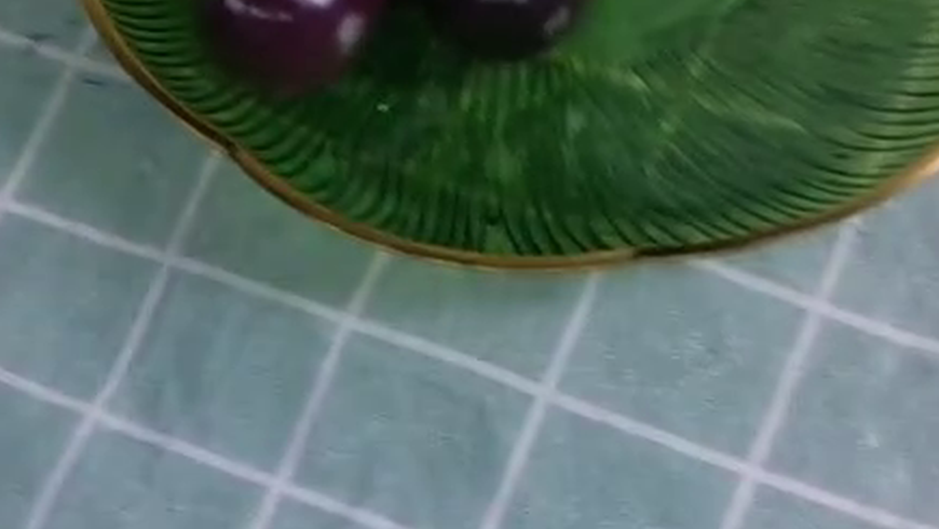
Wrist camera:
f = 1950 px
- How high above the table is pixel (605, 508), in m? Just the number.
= 0.000
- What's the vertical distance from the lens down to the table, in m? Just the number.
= 0.405
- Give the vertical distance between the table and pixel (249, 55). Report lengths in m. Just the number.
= 0.032
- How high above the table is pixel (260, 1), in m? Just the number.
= 0.040
